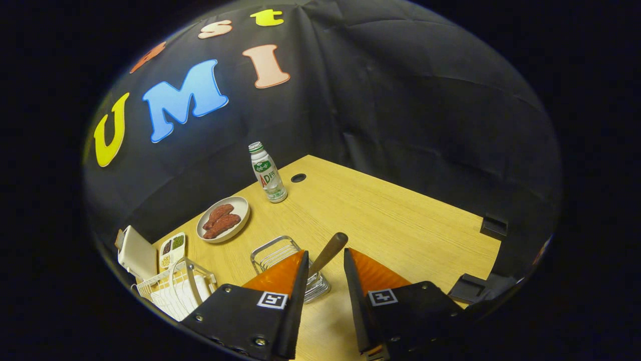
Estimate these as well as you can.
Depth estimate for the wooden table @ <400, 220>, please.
around 11.4 inches
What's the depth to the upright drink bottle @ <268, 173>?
around 15.7 inches
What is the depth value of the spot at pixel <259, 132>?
around 23.9 inches
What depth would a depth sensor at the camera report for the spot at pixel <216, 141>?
around 20.1 inches
